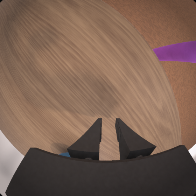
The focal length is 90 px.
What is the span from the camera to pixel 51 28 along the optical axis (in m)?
0.08

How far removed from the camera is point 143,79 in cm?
9.5

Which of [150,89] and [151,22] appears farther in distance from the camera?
[151,22]

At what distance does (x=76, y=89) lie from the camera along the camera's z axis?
10.8 cm

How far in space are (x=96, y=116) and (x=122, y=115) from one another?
37mm

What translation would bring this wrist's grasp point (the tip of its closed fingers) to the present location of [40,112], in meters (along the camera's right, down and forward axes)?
(-0.121, -0.004, 0.023)

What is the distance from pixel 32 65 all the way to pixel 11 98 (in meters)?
0.12

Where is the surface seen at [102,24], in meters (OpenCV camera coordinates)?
(0.005, -0.088, 0.074)

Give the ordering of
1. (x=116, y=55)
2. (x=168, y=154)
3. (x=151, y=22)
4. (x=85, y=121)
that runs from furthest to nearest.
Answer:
(x=151, y=22) > (x=85, y=121) > (x=116, y=55) > (x=168, y=154)

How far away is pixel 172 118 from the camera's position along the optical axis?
0.370ft

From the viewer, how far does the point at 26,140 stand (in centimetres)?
19.0

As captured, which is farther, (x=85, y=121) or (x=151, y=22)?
(x=151, y=22)

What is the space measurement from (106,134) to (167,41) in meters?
1.33

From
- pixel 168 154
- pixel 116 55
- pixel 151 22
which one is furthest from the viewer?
pixel 151 22

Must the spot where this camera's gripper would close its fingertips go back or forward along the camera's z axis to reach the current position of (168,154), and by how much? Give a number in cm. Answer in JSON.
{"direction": "back", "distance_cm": 7.3}

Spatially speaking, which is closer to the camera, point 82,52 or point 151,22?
point 82,52

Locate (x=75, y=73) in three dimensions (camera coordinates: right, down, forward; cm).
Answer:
(-2.8, -3.0, 10.1)

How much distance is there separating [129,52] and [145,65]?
0.084ft

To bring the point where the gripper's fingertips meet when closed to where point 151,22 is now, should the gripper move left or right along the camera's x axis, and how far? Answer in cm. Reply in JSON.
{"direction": "right", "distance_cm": 66.4}

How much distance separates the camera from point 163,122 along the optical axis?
117 millimetres

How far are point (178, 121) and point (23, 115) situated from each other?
1.114 ft

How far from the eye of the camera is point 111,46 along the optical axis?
0.09 m

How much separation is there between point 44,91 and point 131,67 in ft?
0.42

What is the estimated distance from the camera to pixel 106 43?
0.275 ft

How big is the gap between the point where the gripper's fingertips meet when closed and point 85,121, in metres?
0.04

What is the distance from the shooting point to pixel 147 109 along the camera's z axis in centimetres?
11.0

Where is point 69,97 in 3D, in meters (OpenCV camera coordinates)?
(-0.040, -0.001, 0.113)
